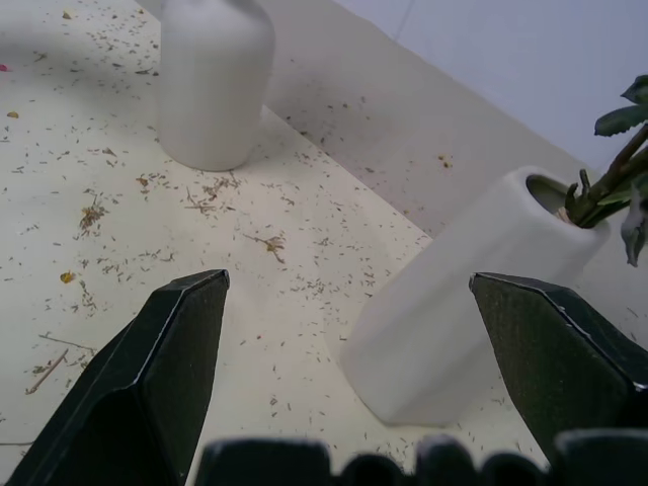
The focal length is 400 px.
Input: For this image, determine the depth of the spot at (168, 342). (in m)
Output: 0.066 m from the camera.
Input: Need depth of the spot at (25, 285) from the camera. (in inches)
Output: I'd say 8.0 in.
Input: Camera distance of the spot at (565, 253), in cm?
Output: The depth is 13.7 cm.
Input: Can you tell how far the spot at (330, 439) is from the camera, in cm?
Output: About 20.4 cm from the camera.
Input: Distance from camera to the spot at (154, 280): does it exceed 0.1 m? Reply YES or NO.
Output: YES
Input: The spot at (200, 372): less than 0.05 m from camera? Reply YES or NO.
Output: NO
